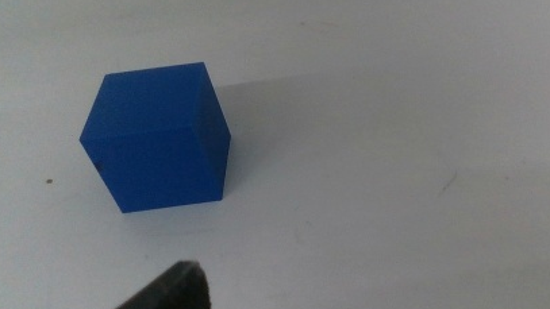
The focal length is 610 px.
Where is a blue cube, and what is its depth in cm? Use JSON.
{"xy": [156, 136], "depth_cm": 27.6}
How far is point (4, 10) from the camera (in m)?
0.49
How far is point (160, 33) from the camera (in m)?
0.44
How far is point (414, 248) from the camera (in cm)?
27.5
